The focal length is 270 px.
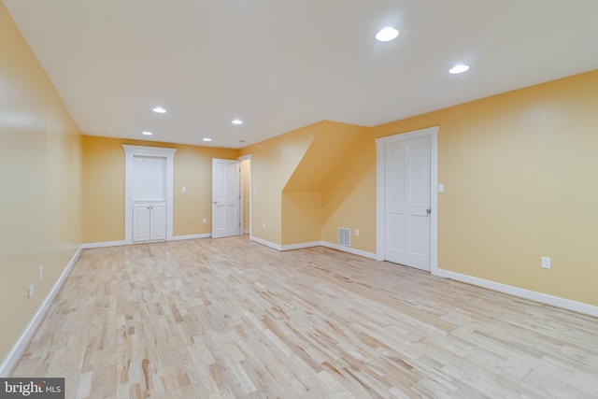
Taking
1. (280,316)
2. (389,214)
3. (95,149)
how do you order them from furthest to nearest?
(95,149) → (389,214) → (280,316)

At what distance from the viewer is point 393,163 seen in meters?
4.42

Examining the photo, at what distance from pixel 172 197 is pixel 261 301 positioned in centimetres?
454

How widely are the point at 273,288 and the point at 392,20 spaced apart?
295cm

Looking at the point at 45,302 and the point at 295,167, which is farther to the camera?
the point at 295,167

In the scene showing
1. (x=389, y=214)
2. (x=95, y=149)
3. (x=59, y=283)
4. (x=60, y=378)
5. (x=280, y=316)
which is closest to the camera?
(x=60, y=378)

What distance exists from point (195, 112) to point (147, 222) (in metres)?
3.54

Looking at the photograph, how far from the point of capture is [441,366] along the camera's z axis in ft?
6.08

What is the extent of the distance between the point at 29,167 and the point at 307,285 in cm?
298

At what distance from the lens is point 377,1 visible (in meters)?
1.63

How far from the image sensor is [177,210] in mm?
6531

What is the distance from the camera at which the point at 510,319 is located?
2.53 m

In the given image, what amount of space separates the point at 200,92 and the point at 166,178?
393 centimetres

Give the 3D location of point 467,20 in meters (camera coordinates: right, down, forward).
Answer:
(1.14, -1.22, 1.81)

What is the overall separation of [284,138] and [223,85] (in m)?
2.42

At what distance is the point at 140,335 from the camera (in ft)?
7.34

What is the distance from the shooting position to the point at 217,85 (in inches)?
114

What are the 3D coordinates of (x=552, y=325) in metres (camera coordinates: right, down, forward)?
(2.29, 1.14, 2.41)

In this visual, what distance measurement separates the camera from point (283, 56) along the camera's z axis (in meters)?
2.28

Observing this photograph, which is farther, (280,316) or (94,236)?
(94,236)

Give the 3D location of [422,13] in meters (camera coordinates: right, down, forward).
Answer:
(0.81, -1.21, 1.74)

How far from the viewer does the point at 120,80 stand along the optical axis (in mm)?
2775
